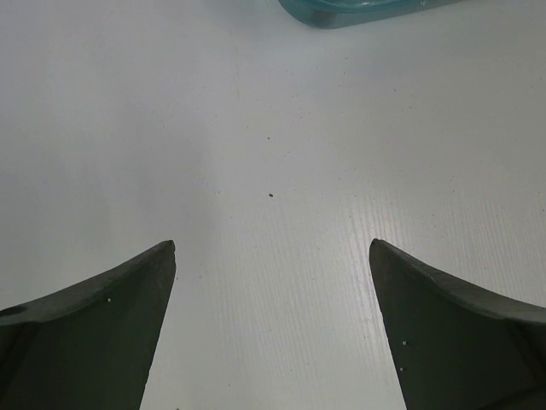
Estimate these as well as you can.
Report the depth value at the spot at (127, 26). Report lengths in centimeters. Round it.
That's 28 centimeters.
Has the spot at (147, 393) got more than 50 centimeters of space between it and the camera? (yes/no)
no
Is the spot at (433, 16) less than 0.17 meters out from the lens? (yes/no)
no
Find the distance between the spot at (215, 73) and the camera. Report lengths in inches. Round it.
It's 12 inches away.
